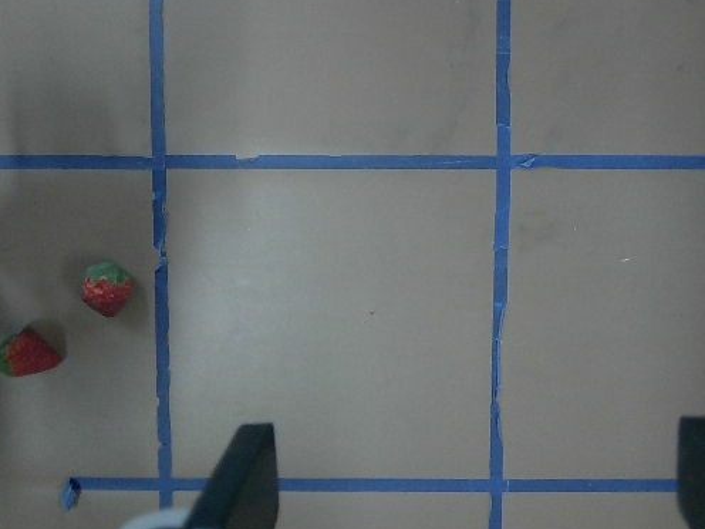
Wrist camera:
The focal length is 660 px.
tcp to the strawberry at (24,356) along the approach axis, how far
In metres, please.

0.276 m

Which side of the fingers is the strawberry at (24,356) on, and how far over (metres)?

0.285 m to the left

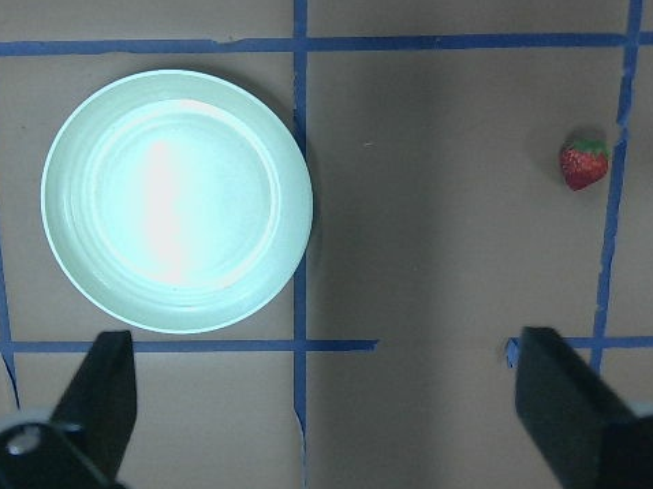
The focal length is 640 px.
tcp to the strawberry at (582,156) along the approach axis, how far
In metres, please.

0.301 m

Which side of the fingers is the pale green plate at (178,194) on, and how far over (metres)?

0.093 m to the left

